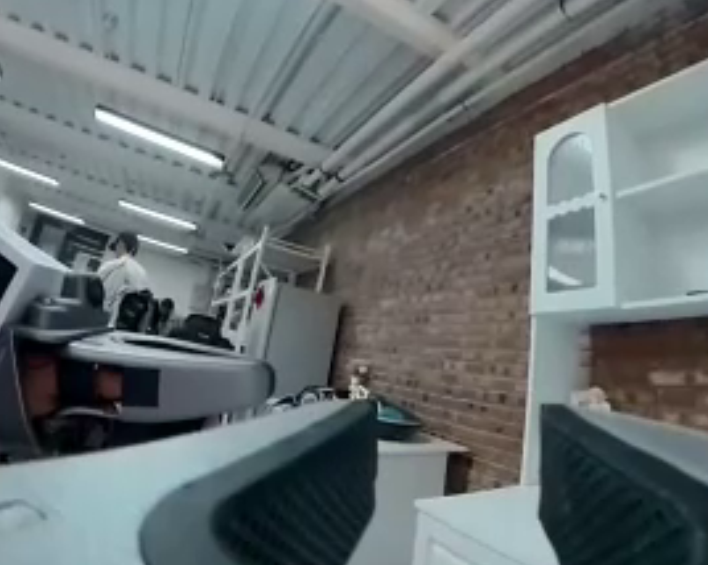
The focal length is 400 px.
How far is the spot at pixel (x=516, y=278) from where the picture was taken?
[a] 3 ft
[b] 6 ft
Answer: b
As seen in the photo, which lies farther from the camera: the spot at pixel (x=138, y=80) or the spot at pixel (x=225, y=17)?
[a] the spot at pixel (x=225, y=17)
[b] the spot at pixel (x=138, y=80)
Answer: b
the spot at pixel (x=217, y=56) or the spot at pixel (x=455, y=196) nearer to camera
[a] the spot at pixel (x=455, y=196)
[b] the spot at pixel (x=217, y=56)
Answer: a
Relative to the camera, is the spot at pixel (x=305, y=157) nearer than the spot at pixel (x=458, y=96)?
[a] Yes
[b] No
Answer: b
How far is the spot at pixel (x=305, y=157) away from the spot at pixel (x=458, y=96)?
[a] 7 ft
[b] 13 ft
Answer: a
